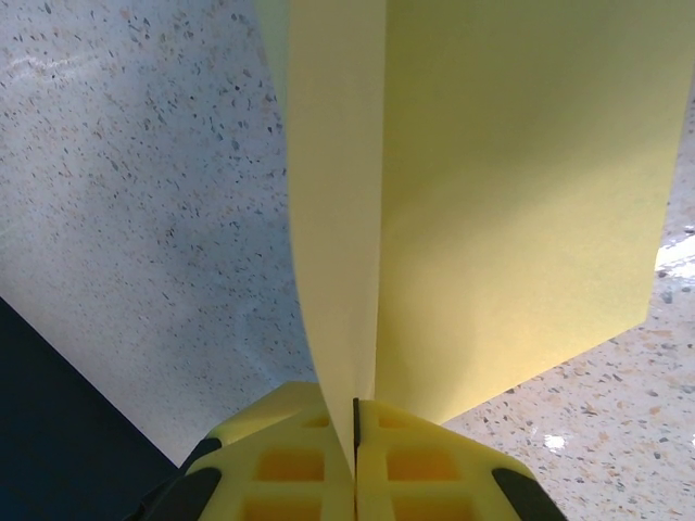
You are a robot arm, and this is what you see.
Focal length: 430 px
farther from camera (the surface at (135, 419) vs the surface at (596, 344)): the surface at (135, 419)
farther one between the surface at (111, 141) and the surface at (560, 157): the surface at (111, 141)
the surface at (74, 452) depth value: 53.3 cm
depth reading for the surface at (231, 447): 6.8 cm
